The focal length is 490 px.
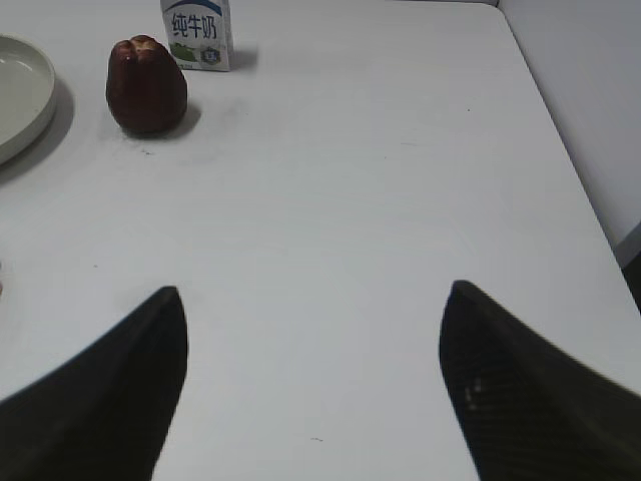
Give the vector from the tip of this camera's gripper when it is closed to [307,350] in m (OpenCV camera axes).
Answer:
(-0.008, 0.058, 0.199)

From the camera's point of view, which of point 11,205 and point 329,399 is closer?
point 329,399

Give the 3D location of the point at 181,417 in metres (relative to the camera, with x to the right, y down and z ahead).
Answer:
(-0.084, 0.116, 0.294)

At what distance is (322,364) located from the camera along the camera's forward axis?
1.030 ft

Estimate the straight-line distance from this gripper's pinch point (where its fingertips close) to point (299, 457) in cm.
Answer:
19.1

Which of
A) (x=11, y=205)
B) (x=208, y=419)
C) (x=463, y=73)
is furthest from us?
(x=463, y=73)

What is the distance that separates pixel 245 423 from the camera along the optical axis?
0.290 m

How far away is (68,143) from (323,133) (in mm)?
229

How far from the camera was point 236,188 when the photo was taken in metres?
0.411

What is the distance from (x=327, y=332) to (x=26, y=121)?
0.326m

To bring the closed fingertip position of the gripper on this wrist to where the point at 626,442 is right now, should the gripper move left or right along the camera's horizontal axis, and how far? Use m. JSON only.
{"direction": "right", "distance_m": 0.039}

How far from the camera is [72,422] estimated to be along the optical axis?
68mm

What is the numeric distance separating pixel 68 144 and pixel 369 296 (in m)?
0.301

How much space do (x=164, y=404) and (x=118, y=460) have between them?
0.88 inches

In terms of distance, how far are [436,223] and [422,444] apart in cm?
17.1

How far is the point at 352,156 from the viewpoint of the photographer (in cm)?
44.5

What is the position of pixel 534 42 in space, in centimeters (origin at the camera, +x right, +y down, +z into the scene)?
(24.5, -20.8, 57.5)

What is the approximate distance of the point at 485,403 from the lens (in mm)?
97

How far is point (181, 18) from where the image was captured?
0.471 meters

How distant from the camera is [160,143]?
446mm

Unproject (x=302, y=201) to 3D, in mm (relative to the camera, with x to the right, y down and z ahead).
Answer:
(-16, -17, 403)

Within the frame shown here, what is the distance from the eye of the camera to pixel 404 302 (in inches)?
13.67

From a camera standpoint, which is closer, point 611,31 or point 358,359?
point 358,359

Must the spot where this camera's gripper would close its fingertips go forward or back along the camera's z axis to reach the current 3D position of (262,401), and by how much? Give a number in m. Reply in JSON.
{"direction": "forward", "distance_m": 0.177}

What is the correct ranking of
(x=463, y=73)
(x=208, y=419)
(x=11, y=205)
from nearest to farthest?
(x=208, y=419)
(x=11, y=205)
(x=463, y=73)

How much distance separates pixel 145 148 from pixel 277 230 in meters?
0.154
